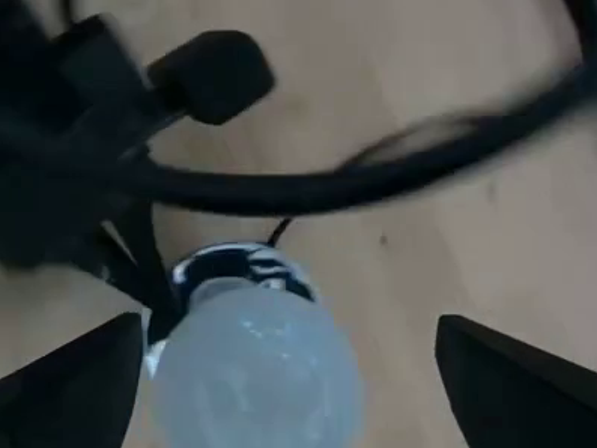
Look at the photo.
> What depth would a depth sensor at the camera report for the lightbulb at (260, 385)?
Around 123 mm
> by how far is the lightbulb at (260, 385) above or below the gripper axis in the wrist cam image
21 mm down
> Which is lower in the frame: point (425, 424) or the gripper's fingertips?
Point (425, 424)
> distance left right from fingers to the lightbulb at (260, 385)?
6 mm to the left
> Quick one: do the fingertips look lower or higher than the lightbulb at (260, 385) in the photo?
Higher
